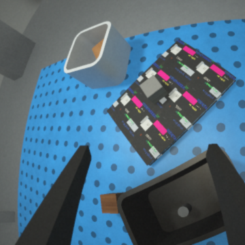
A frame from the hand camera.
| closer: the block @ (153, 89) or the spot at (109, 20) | The block @ (153, 89). |
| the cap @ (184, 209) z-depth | 20 centimetres. |
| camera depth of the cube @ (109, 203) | 26 centimetres. |
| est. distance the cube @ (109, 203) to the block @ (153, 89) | 19 centimetres. |
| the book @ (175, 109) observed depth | 26 centimetres. |
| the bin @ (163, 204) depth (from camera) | 24 centimetres. |
